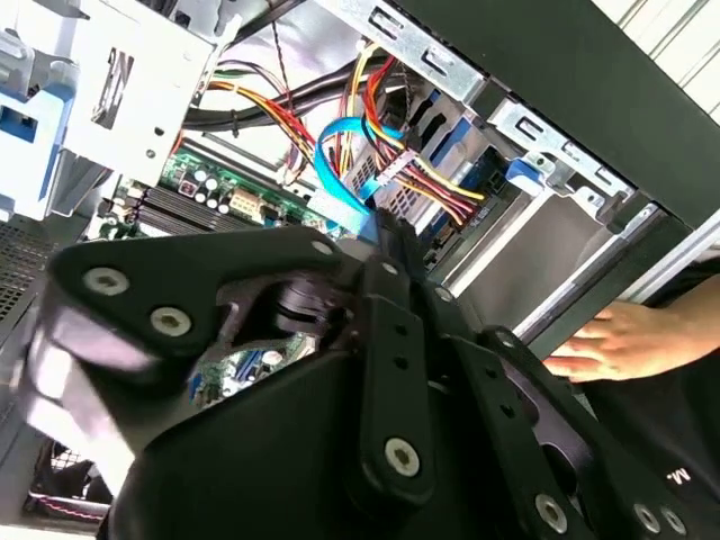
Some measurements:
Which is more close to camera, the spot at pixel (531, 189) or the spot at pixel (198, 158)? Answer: spot at pixel (531, 189)
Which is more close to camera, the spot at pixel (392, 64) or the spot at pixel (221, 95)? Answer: spot at pixel (392, 64)
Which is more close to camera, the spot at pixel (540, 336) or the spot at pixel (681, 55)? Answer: spot at pixel (540, 336)
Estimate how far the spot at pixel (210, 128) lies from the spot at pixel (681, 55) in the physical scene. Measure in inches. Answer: 13.7
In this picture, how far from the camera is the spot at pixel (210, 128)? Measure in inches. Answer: 10.1
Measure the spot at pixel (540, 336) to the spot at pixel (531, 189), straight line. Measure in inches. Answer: 3.4
